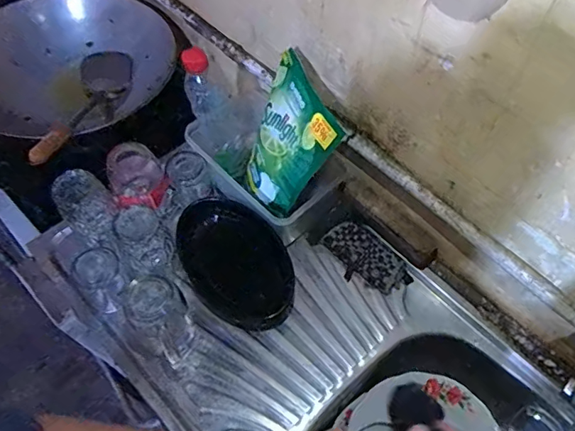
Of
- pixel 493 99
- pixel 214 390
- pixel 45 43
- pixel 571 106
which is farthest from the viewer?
pixel 45 43

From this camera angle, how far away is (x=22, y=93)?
106.9 cm

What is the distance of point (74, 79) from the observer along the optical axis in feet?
3.573

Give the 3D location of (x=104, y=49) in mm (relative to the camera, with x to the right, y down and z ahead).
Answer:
(-367, -334, 1050)

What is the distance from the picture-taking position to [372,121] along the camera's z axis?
0.698 meters

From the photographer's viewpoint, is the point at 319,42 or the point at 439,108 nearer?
the point at 439,108

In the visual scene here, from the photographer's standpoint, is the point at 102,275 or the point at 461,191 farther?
the point at 102,275

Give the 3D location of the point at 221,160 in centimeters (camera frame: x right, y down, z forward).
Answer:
(-10.7, -9.0, 84.0)

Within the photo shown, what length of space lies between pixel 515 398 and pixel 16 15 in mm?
1089

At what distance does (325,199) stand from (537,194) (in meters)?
0.315

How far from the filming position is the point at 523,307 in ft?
2.209

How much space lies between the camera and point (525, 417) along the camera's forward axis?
72.1 centimetres

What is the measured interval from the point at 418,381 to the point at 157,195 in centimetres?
47.9

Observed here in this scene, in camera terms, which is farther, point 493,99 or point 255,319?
point 255,319

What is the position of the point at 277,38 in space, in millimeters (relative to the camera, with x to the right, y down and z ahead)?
(-12, -256, 742)

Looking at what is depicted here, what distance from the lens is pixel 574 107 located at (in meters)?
0.455

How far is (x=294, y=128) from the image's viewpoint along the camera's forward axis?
0.695 m

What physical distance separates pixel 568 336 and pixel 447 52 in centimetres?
40.7

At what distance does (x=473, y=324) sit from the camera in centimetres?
71.3

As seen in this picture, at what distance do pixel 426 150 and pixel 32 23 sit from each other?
0.775 metres

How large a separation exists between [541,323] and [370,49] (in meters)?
0.435

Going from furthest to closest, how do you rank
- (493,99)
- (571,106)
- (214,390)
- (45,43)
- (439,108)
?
1. (45,43)
2. (214,390)
3. (439,108)
4. (493,99)
5. (571,106)

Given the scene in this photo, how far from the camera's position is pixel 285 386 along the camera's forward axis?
68.6cm
